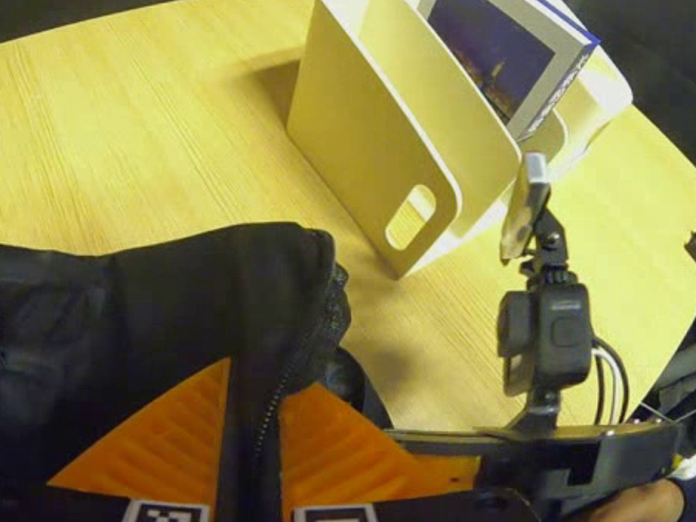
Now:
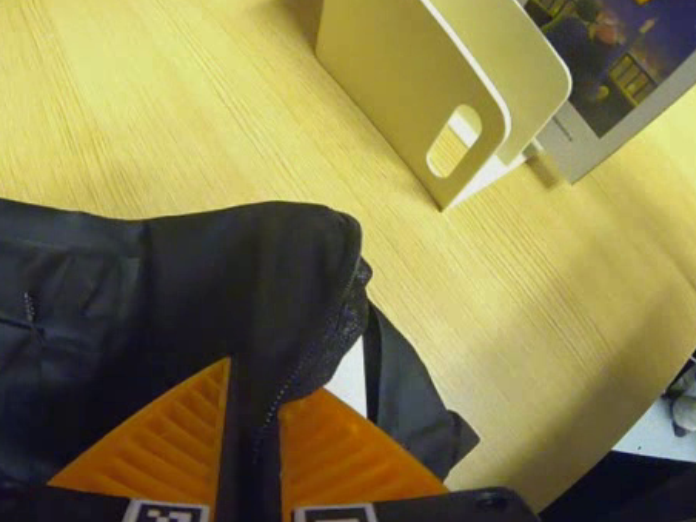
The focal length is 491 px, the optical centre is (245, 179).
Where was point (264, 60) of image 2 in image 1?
[236, 132]
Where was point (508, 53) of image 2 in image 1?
[465, 136]
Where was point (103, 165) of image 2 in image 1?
[80, 224]
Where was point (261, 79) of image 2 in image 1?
[232, 149]
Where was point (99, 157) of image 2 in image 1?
[76, 216]
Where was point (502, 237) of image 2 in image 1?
[455, 303]
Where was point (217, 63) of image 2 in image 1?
[192, 132]
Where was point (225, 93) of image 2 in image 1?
[198, 161]
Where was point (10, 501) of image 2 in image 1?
on the gripper
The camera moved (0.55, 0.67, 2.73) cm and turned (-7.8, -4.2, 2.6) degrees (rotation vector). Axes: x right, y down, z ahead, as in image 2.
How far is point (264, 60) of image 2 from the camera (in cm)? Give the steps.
Match in image 1: (236, 132)
Lens distortion: too large to triangulate
Depth by eye ≈ 48.4 cm
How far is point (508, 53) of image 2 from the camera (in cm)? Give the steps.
Match in image 1: (465, 136)
Lens distortion: too large to triangulate
Depth by eye ≈ 35.3 cm
